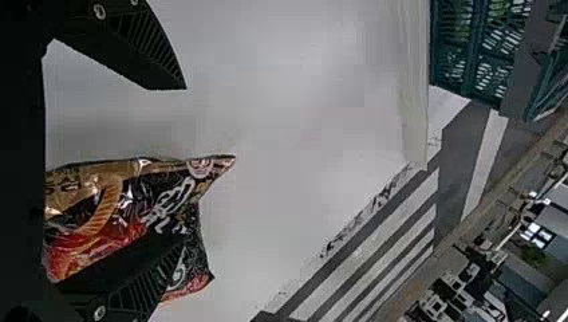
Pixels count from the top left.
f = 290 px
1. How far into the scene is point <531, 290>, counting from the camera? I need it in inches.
440.9
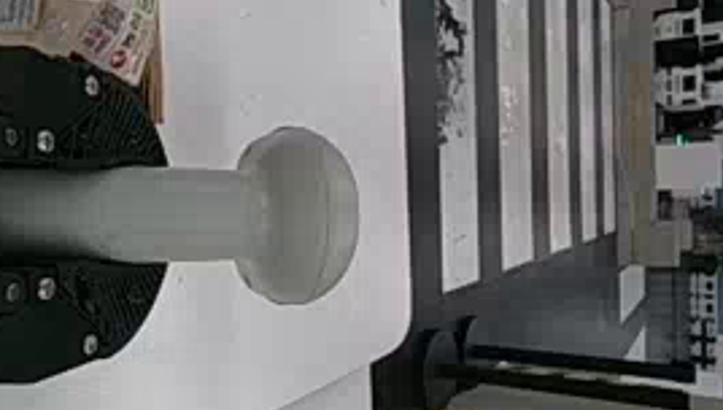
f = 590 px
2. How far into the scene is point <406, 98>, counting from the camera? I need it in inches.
85.9
